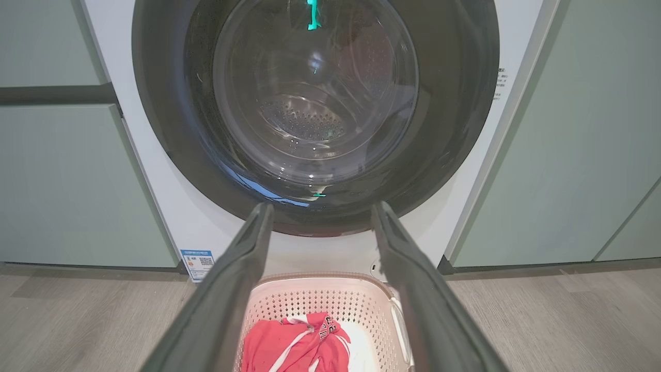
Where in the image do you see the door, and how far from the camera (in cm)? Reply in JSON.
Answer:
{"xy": [165, 129], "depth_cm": 37.4}

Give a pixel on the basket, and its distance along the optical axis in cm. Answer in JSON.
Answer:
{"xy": [320, 296], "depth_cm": 54.3}

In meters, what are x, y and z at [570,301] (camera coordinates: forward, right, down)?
(0.649, 0.650, 0.329)

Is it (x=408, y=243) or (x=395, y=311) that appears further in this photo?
(x=395, y=311)

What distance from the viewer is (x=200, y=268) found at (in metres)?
0.60

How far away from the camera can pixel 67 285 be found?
0.66m

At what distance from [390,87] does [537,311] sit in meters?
0.69

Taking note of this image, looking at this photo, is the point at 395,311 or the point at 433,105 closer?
the point at 433,105

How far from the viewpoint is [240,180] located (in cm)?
43.3

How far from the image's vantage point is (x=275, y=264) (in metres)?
0.59

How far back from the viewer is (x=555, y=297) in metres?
0.66

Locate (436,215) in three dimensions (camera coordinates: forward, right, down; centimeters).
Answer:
(52.1, 22.2, 7.4)

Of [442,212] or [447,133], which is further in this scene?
[442,212]

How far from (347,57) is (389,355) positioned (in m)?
0.52

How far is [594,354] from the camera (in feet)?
1.74

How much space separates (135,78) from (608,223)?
1.01 m

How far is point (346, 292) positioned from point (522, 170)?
1.384ft

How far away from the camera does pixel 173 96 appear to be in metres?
0.36

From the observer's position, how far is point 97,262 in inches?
23.12
